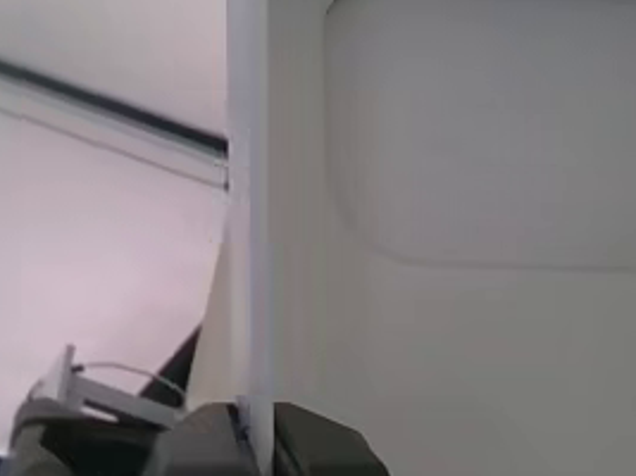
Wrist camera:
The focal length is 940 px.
Check whether the distance from the camera to point (372, 160) exceeds 100 millimetres. Answer yes or no.
Yes
Give the depth of point (313, 86) relative to the camera. A rough figure will do. Say it as you would aloud.
One hundred forty-six millimetres
How far from point (360, 120) is point (425, 365)? A rough figure will do. Say it as you would aloud.
Thirty-nine millimetres
please estimate depth for point (360, 120)
A rough figure will do. Say it as you would aloud.
One hundred forty-seven millimetres
How far away from the viewer does point (425, 365) sit? A rough figure will do. Say it as you would aloud.
One hundred thirty-three millimetres
Tell me how far it is between point (449, 315) and point (494, 205). A rough figure will do. Say it as you would aloud.
Twenty millimetres
What depth does the camera see point (494, 205) at? A rough figure will do. Say it as you would aloud.
One hundred forty-seven millimetres
